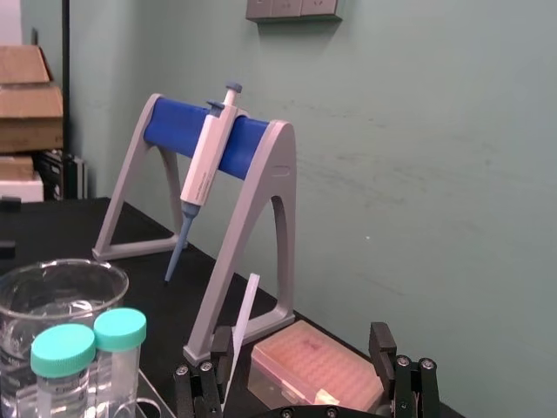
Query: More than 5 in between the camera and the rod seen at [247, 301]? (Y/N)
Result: Y
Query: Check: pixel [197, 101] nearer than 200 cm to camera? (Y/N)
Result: Y
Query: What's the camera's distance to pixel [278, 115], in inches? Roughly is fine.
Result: Roughly 34 in.
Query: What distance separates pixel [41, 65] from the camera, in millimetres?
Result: Roughly 1523 mm.
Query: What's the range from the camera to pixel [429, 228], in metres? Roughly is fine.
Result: Its depth is about 0.65 m.
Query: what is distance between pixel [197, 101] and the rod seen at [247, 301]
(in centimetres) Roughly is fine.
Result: Looks like 95 cm.
